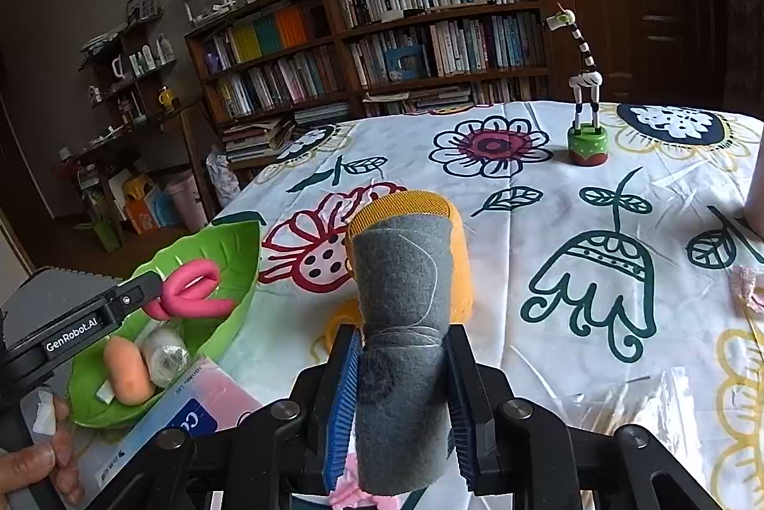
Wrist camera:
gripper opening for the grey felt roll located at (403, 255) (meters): 0.024
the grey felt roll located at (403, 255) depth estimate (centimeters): 11.4
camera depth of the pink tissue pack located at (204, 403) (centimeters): 18.2
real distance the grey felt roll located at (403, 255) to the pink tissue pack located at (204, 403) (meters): 0.158
